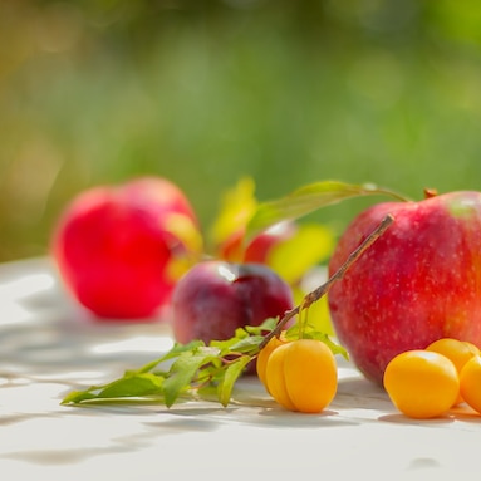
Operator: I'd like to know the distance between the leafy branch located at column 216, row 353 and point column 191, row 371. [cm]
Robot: Measured point to point, the leafy branch located at column 216, row 353 and point column 191, row 371 are 1.7 centimetres apart.
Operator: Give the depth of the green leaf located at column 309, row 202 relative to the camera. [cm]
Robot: The green leaf located at column 309, row 202 is at a depth of 64.7 centimetres.
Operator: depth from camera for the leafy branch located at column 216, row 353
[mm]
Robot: The distance from the camera to the leafy branch located at column 216, row 353 is 570 millimetres.
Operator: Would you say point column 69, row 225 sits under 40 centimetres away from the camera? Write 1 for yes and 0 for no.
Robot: 0
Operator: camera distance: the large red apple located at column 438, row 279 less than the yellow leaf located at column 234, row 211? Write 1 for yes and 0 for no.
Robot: 1
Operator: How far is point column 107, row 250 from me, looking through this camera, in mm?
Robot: Relative to the camera, point column 107, row 250 sits at a depth of 807 millimetres.
